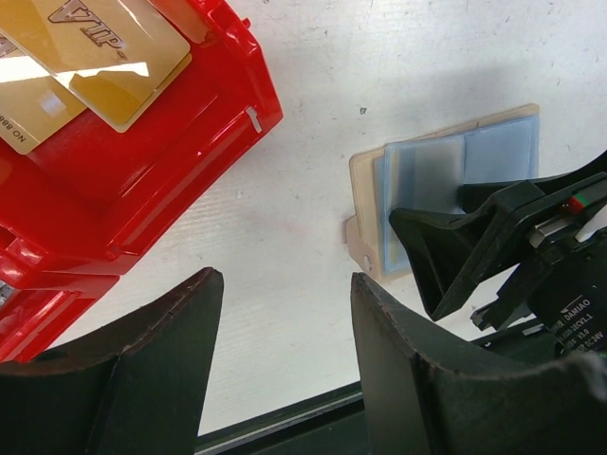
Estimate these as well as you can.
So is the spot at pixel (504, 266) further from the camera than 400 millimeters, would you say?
nope
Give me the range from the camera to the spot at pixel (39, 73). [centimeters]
18.4 centimeters
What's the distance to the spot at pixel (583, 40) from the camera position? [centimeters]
30.7 centimeters
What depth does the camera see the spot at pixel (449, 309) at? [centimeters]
23.8 centimeters
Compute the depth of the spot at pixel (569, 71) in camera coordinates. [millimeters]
313 millimeters
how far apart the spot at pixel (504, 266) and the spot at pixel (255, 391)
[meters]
0.205 meters
